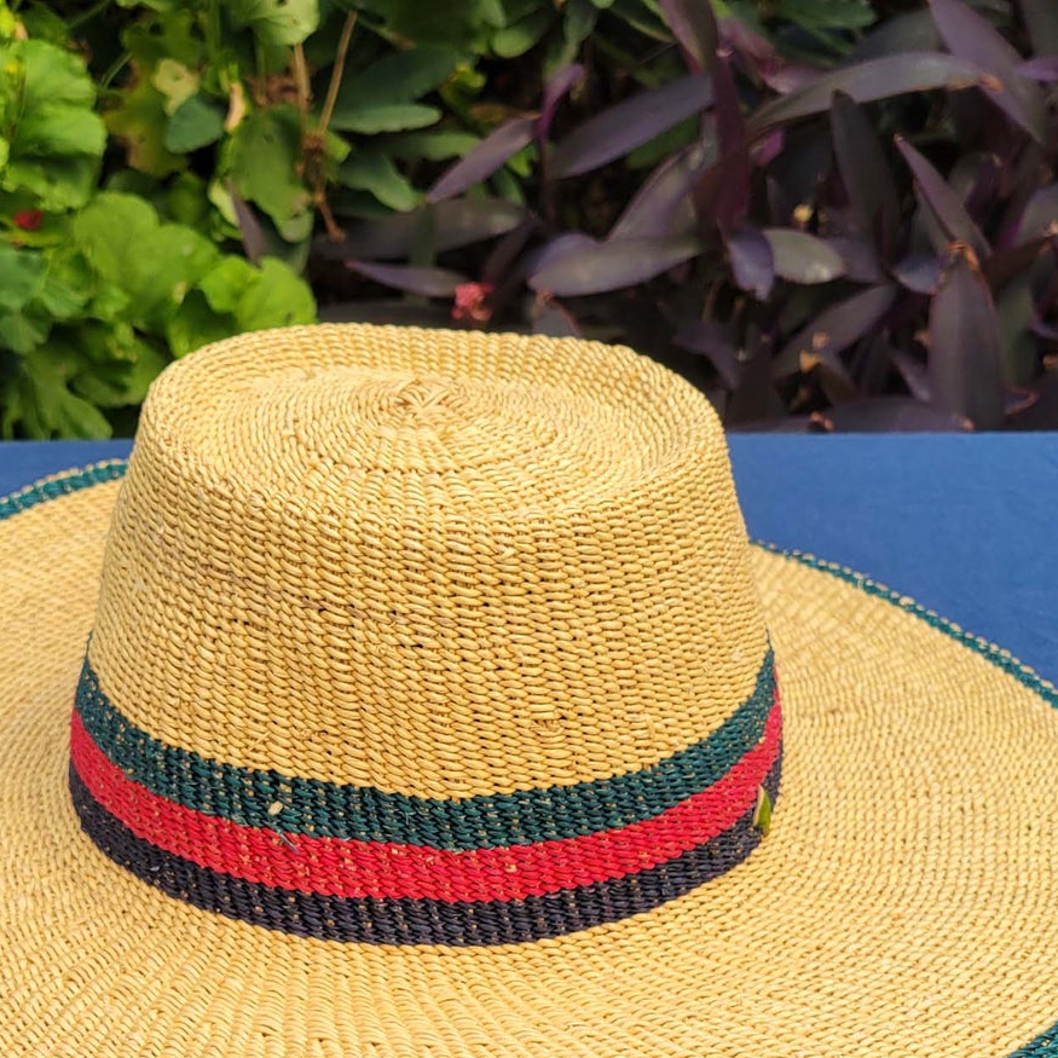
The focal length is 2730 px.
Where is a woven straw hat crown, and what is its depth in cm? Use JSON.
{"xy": [426, 564], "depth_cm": 67.8}
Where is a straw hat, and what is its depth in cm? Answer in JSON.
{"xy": [421, 809], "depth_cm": 69.9}
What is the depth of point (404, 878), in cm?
70.9
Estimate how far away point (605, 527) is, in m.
0.69
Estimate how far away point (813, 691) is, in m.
0.85
